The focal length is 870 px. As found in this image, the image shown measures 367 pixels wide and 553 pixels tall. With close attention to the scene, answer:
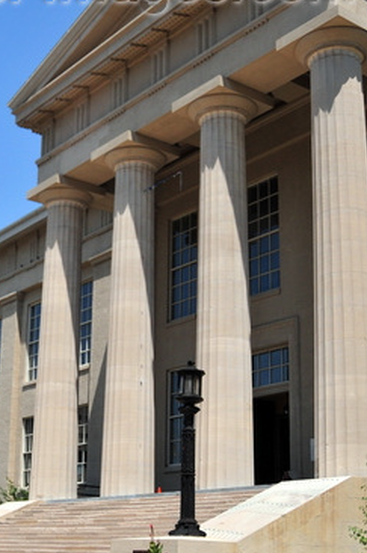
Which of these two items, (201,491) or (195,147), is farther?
(195,147)

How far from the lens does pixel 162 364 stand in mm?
33288

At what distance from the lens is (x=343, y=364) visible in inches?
831

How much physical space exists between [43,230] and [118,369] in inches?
678

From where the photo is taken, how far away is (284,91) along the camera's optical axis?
28.9 meters

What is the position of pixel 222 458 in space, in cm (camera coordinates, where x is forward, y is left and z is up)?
(2334, -106, -490)

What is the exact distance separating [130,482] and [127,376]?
134 inches

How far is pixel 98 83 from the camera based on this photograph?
32.8 meters

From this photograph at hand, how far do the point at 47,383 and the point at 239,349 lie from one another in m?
9.51

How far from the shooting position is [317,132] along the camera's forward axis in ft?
77.4

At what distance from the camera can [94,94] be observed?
3328cm

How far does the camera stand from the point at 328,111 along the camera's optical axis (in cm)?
2343

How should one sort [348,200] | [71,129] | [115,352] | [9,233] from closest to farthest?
[348,200] < [115,352] < [71,129] < [9,233]

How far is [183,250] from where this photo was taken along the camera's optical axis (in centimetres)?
3411

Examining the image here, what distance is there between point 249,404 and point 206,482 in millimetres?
2531

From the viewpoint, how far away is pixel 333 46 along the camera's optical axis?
24024 mm

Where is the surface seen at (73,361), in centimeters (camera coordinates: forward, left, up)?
(3168, 403, -312)

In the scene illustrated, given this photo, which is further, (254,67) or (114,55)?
(114,55)

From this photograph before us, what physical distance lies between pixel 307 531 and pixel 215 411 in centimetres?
625

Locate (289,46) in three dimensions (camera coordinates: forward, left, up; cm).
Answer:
(2484, -286, 626)

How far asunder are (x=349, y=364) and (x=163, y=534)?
601cm

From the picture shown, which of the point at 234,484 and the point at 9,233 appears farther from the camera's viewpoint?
the point at 9,233

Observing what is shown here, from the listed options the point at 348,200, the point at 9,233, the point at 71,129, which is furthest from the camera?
the point at 9,233
